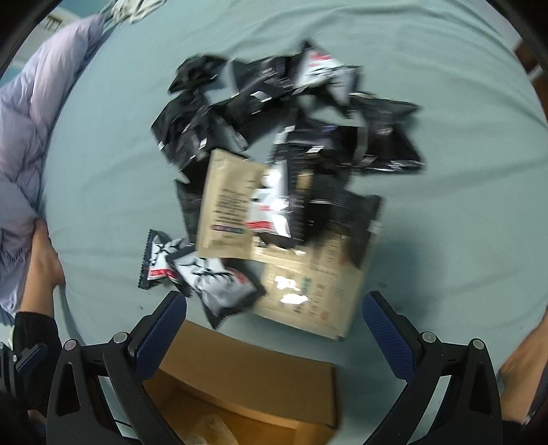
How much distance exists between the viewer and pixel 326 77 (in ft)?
0.45

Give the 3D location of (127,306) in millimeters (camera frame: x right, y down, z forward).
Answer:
(-173, 95, 190)

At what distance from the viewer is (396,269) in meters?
0.14

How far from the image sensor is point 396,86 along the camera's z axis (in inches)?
5.60

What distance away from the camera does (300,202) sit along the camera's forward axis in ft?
0.40

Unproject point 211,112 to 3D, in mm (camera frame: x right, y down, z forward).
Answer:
(-53, -94, 153)

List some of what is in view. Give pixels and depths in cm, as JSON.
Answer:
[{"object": "open cardboard box", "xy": [247, 373], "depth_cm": 14.3}, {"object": "sheet", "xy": [108, 200], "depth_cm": 19.8}]

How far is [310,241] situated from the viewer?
0.498ft

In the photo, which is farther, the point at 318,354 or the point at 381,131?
the point at 318,354

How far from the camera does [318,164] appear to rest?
0.14m

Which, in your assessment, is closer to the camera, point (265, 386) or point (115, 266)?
point (265, 386)

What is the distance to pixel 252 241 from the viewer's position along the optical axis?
6.35 inches

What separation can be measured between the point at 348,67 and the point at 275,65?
64 millimetres

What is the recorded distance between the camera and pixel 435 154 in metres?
0.14

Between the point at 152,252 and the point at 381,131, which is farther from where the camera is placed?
the point at 152,252

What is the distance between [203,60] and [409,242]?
260mm

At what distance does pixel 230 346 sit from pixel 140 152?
0.22m

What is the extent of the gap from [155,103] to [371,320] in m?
0.28
